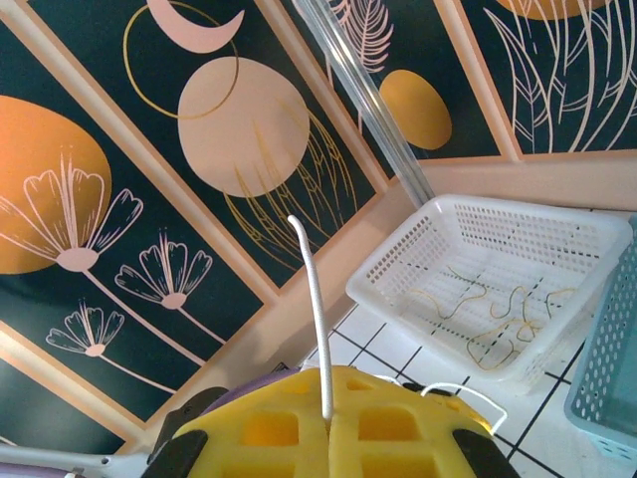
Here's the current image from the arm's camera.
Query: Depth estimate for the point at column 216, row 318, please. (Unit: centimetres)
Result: 75.8 cm
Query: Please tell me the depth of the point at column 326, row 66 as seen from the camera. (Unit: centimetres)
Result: 78.7 cm
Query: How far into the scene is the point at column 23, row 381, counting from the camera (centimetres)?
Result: 62.0 cm
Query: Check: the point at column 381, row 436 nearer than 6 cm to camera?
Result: Nope
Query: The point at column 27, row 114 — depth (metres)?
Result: 0.571 m
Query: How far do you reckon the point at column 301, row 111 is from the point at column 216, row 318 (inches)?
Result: 17.2 in
